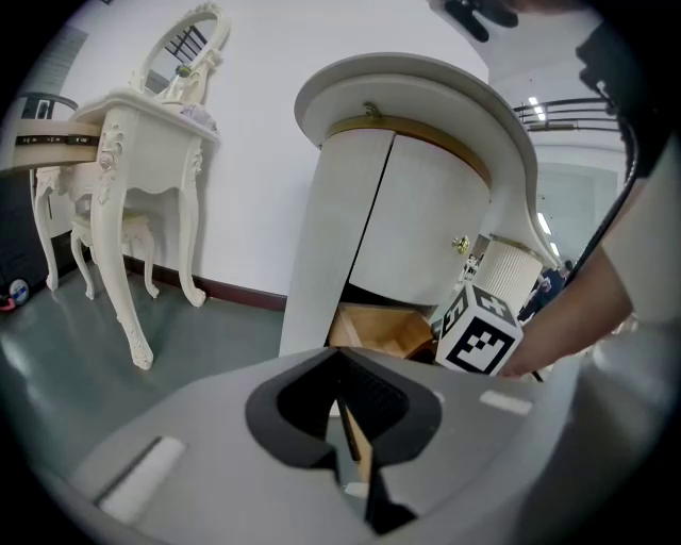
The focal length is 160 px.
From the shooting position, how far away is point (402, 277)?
0.226 metres

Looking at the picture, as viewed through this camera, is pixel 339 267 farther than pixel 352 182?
Yes

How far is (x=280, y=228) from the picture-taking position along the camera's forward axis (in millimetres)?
656

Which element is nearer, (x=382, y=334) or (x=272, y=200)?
(x=382, y=334)

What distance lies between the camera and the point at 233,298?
2.393 ft

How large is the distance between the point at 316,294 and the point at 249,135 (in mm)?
691

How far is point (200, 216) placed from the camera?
561mm

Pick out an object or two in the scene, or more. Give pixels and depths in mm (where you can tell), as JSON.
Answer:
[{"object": "drawer", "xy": [379, 331], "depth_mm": 382}, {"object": "white carved dressing table", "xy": [138, 159]}, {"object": "rounded white cabinet", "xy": [415, 233], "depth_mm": 203}]

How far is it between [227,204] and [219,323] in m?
0.517

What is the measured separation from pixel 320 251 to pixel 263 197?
19.92 inches

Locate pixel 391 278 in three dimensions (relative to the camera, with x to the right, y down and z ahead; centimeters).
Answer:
(7.6, 0.8, 22.9)

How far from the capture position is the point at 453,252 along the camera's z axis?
0.213 metres

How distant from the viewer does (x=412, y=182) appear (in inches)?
7.15

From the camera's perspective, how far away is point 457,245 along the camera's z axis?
20.0 centimetres

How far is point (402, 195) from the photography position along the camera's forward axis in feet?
0.624

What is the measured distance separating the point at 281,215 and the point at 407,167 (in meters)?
0.574

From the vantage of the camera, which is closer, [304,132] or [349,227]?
[349,227]

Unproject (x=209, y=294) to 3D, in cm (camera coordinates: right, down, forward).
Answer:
(-67.1, 11.1, 69.6)
